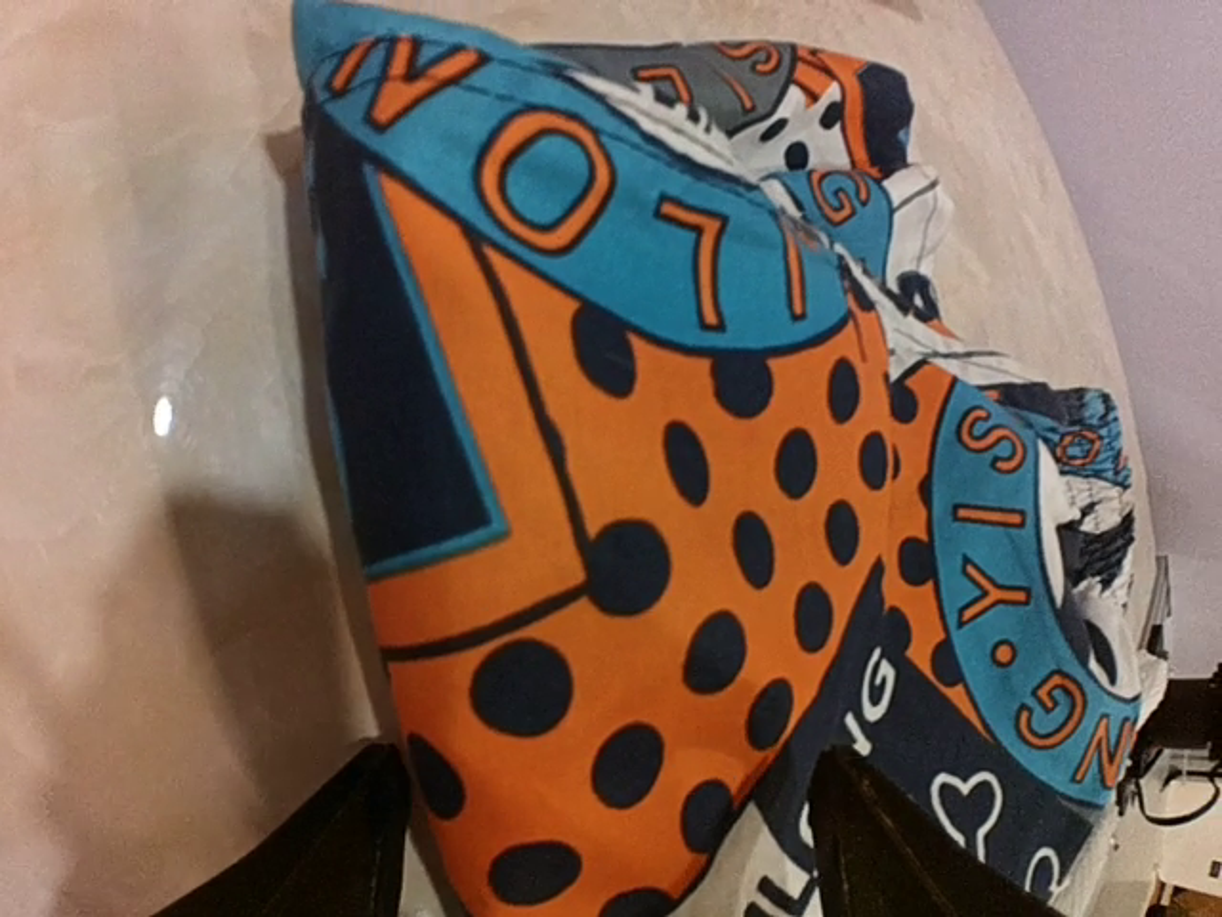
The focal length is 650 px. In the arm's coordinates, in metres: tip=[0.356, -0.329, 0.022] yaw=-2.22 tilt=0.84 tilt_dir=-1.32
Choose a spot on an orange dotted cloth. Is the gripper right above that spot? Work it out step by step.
Orange dotted cloth: pixel (652, 575)
Where the gripper would land: (608, 785)
Gap right in the image ≈ -0.005 m (measured in the arm's xy plane; from this camera angle, the point appears right of the landing spot)
Gap up in the image ≈ 0.034 m
Image right, in the arm's axes = (cos(yaw), sin(yaw)) = (cos(-2.22), sin(-2.22)) = (-0.605, -0.797)
Image up, in the arm's axes = (-sin(yaw), cos(yaw)) = (0.797, -0.605)
Move = gap right * image right + gap up * image up = -0.005 * (-0.605, -0.797) + 0.034 * (0.797, -0.605) = (0.030, -0.017) m
Target = tip + move = (0.356, -0.329) + (0.030, -0.017) = (0.386, -0.346) m
Distance to move = sqrt(0.030^2 + (-0.017)^2) = 0.034 m
Lined up (within 0.02 m)? 0.034 >= 0.02, so no
